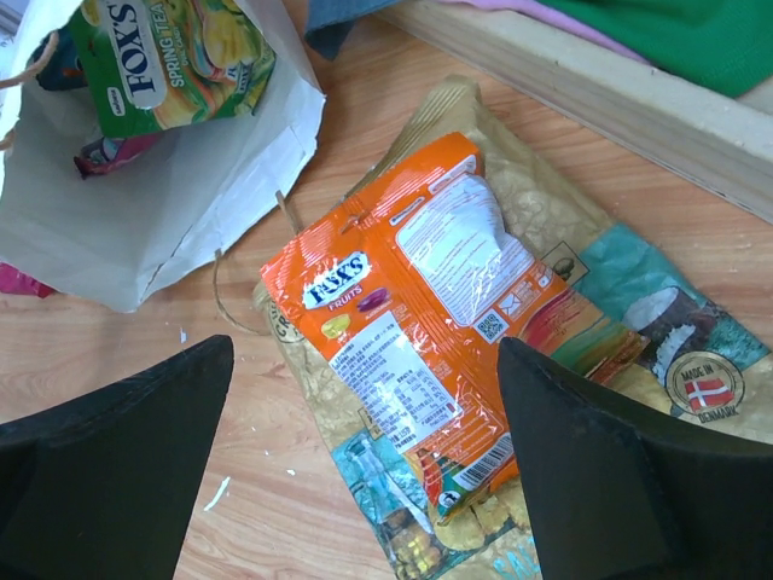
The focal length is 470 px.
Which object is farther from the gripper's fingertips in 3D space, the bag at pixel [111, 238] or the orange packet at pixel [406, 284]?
The bag
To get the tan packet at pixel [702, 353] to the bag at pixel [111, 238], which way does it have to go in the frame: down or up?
Up
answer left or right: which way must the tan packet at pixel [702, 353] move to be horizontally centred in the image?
Left
